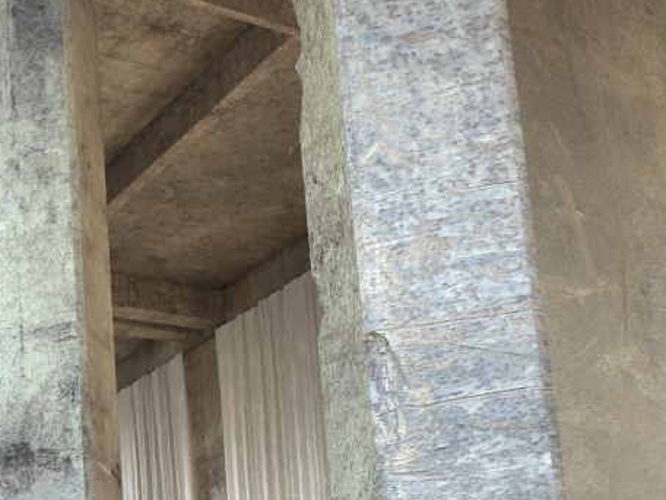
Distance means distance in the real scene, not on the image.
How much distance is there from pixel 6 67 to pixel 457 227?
235cm

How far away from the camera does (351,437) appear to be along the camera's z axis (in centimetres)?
366

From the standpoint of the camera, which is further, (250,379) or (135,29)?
(250,379)

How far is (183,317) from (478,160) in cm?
1819

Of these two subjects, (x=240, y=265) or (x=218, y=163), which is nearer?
(x=218, y=163)

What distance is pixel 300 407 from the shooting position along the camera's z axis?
18.5m

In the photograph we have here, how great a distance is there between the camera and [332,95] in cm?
403

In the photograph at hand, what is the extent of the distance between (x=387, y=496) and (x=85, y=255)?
2.06 m

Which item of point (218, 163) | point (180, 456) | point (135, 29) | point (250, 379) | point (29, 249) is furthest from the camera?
point (180, 456)

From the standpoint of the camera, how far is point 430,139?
99.6 inches

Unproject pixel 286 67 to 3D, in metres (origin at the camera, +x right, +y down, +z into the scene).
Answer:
(-0.54, -1.99, 15.20)

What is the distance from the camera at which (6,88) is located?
4305mm

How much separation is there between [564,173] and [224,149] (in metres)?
13.1

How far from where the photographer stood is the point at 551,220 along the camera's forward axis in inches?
146

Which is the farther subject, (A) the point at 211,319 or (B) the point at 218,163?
(A) the point at 211,319

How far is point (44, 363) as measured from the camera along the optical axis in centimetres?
392

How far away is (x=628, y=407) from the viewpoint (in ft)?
11.9

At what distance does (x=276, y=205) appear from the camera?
1838 centimetres

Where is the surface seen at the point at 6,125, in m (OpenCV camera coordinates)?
(-1.06, -0.40, 4.25)

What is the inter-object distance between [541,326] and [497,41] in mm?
562

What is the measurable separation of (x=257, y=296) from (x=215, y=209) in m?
2.29

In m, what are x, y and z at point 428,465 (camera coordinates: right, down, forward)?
(0.17, 0.38, 2.29)

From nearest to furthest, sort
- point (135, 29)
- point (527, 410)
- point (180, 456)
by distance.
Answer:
point (527, 410) → point (135, 29) → point (180, 456)
